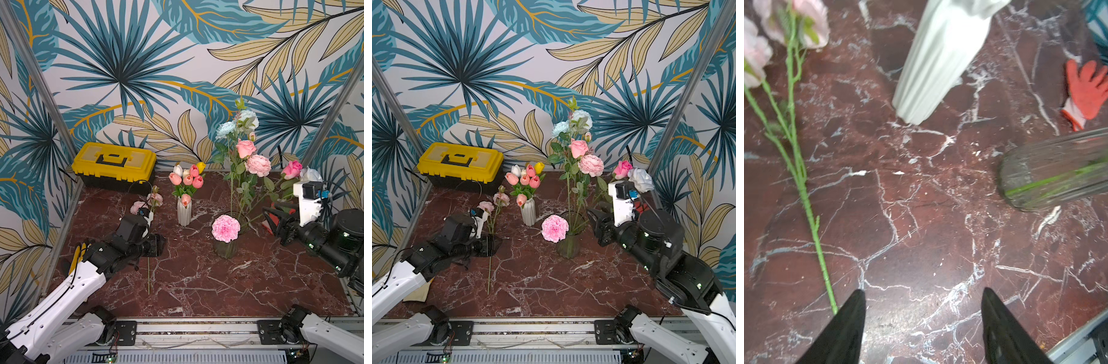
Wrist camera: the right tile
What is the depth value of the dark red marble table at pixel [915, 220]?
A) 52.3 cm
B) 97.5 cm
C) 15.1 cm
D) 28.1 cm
D
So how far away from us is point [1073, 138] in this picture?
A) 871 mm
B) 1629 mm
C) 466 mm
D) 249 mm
D
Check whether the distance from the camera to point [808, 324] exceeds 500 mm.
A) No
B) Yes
A
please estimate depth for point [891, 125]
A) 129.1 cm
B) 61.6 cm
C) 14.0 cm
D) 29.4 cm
D
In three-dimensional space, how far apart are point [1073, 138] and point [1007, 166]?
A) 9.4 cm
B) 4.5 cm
A
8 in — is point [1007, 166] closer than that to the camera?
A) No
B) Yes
A
